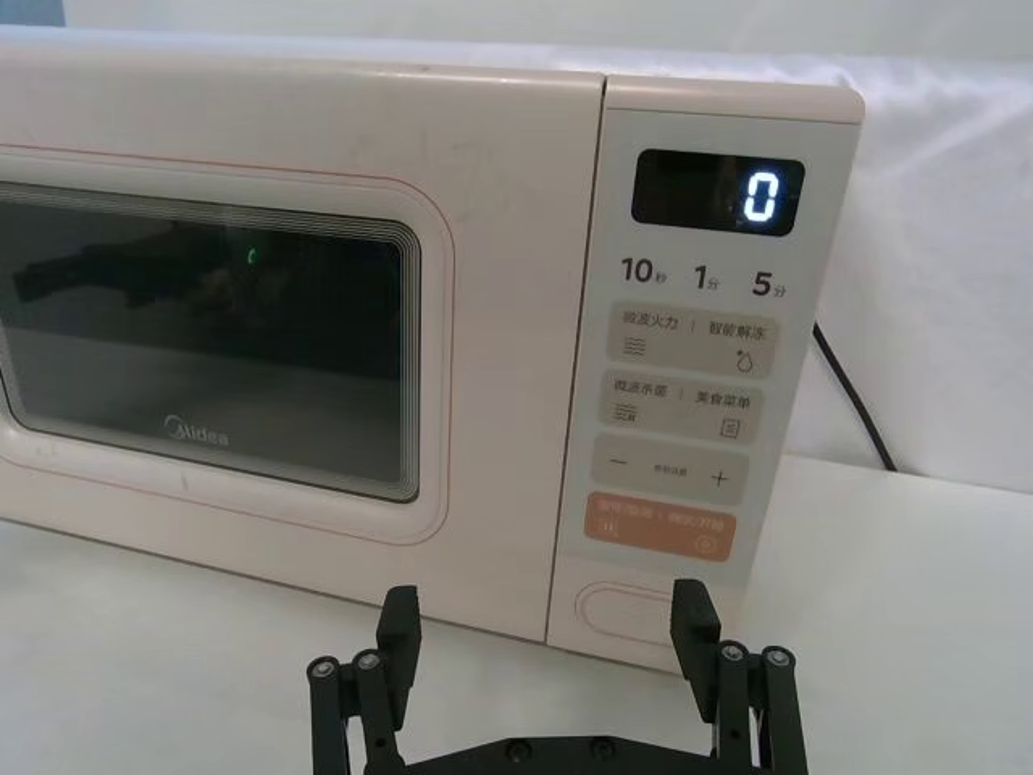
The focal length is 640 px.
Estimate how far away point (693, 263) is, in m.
0.22
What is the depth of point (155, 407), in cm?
30.5
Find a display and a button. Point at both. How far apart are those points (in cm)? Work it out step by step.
Display: at (715, 192), depth ~ 20.8 cm
Button: at (633, 464), depth ~ 25.0 cm
Offset in the image plane ~ 9.6 cm
Depth offset = 25.0 - 20.8 = 4.2 cm
Distance = sqrt(offset in the image plane**2 + depth offset**2) = sqrt(9.6**2 + 4.2**2) = 10.5 cm
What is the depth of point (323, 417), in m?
0.28
